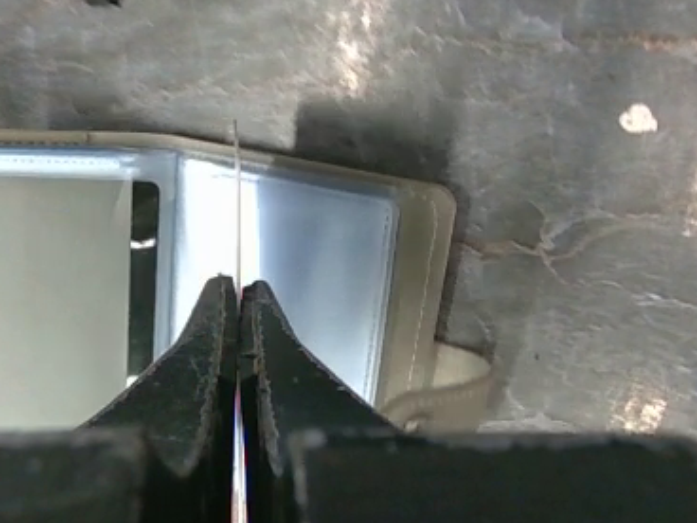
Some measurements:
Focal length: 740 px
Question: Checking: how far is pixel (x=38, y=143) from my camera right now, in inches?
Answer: Looks like 7.2 in.

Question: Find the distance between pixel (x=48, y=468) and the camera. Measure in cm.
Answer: Maybe 3.2 cm.

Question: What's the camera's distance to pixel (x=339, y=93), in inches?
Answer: Roughly 7.3 in.

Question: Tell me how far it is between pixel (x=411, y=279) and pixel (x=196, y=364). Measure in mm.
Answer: Around 98 mm.

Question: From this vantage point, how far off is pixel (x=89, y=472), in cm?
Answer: Maybe 3.3 cm.

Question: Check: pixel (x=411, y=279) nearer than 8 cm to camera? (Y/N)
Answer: N.

